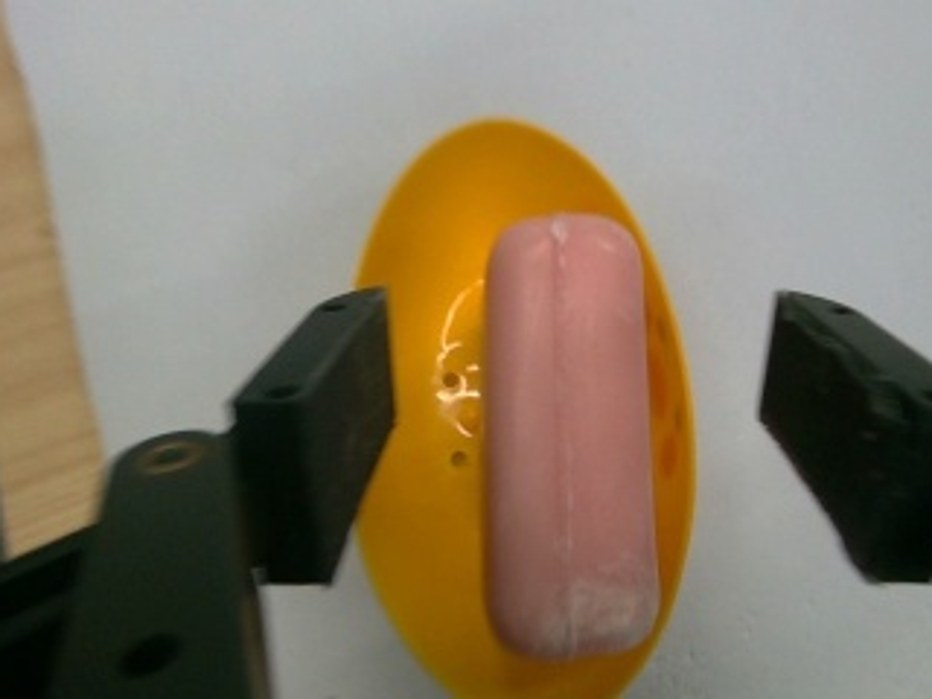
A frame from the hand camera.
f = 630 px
the soap bar width: 1.2 inches
the soap bar at (566, 394) / the yellow oval soap dish at (499, 176) distance: 2.6 inches
lens-to-soap bar distance: 4.5 inches
measured depth of the yellow oval soap dish: 6.0 inches
